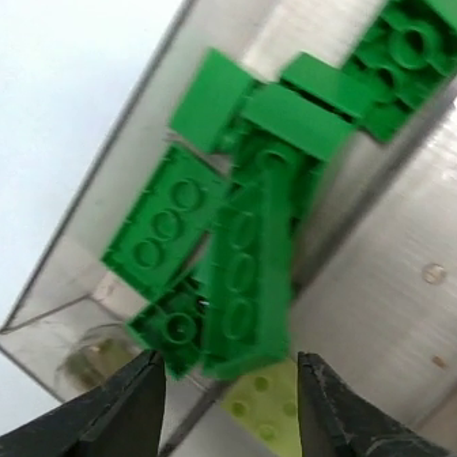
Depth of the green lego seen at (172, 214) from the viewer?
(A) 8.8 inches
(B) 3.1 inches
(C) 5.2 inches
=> A
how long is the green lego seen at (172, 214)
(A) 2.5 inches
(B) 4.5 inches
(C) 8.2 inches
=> A
